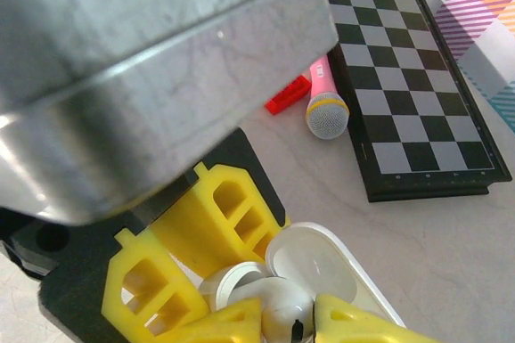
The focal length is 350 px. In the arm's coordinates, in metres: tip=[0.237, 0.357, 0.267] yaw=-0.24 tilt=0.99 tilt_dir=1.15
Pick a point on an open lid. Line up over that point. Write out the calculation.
Open lid: at (312, 259)
Where the gripper would land: (286, 316)
Error right in the image ≈ 0.006 m
Error up in the image ≈ 0.016 m
Image right, in the arm's axes = (cos(yaw), sin(yaw)) = (cos(-0.24), sin(-0.24)) = (0.971, -0.238)
Image up, in the arm's axes = (-sin(yaw), cos(yaw)) = (0.238, 0.971)
Move = error right · image right + error up · image up = 0.006 · (0.971, -0.238) + 0.016 · (0.238, 0.971) = (0.010, 0.014) m
Target = tip + move = (0.237, 0.357) + (0.010, 0.014) = (0.247, 0.371) m
Distance to move = √(0.010² + 0.014²) = 0.017 m
Already lined up (within 0.02 m)? 0.017 < 0.02, so yes
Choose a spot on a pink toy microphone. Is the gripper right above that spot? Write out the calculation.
Pink toy microphone: at (319, 94)
Where the gripper would land: (286, 316)
Error right in the image ≈ 0.097 m
Error up in the image ≈ 0.284 m
Image right, in the arm's axes = (cos(yaw), sin(yaw)) = (cos(-0.24), sin(-0.24)) = (0.971, -0.238)
Image up, in the arm's axes = (-sin(yaw), cos(yaw)) = (0.238, 0.971)
Move = error right · image right + error up · image up = 0.097 · (0.971, -0.238) + 0.284 · (0.238, 0.971) = (0.162, 0.253) m
Target = tip + move = (0.237, 0.357) + (0.162, 0.253) = (0.399, 0.610) m
Distance to move = √(0.162² + 0.253²) = 0.300 m
Lined up (within 0.02 m)? 0.300 ≥ 0.02, so no
